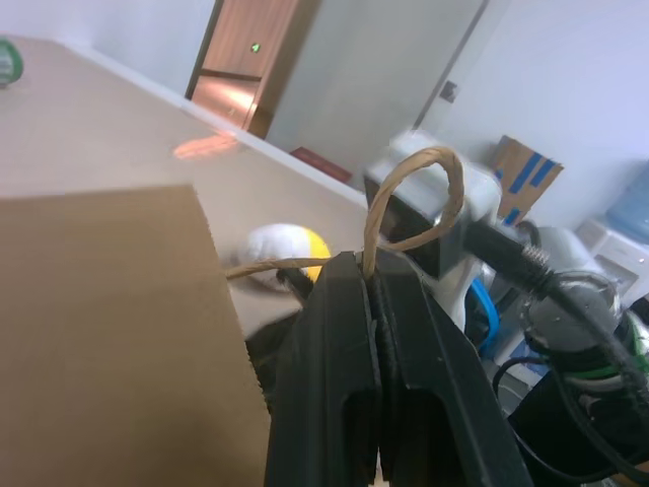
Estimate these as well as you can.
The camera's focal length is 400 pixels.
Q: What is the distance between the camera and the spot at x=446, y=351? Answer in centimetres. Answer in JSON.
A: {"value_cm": 6.3}
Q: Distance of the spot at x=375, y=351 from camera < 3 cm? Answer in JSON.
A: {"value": false}
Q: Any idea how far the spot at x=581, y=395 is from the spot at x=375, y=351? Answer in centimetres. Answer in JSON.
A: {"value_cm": 29.8}
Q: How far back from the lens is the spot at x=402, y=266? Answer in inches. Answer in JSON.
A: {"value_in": 3.2}
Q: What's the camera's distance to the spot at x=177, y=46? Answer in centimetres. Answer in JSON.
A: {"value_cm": 95.8}
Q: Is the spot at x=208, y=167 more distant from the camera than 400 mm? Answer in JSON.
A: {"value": true}
